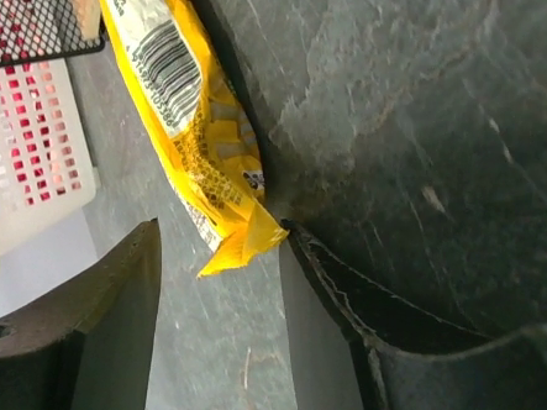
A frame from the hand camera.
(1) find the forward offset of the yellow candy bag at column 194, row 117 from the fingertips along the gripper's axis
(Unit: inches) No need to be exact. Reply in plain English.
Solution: Projected onto the approach axis, the distance from the fingertips to the yellow candy bag at column 194, row 117 comes to 1 in.
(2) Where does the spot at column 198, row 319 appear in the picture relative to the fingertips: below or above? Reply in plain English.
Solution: In the picture, the spot at column 198, row 319 is below the fingertips.
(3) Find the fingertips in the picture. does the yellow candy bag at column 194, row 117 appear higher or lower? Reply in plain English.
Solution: The yellow candy bag at column 194, row 117 is higher in the picture.
